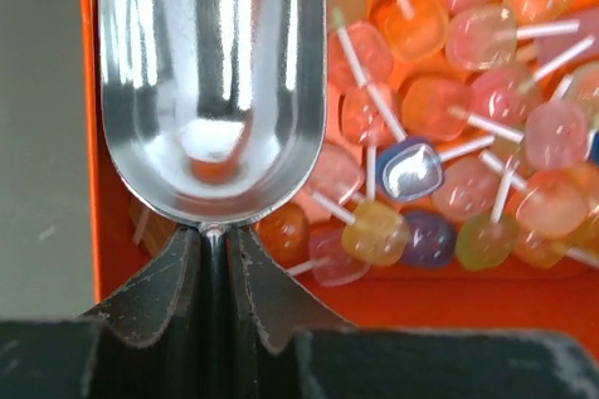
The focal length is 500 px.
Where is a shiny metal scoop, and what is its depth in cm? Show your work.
Location: (213, 71)
Endpoints: (101, 40), (324, 38)
Span in pixels = √((324 - 101)² + (40 - 38)²) = 223 px
True span ≈ 5.5 cm
Distance from the camera = focal length × true span / span in pixels = 500 × 5.5 / 223 = 12.3 cm
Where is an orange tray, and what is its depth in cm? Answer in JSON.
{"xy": [571, 300], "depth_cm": 18.3}
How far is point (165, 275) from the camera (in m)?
0.10
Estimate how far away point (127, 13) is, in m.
0.12
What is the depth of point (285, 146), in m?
0.12
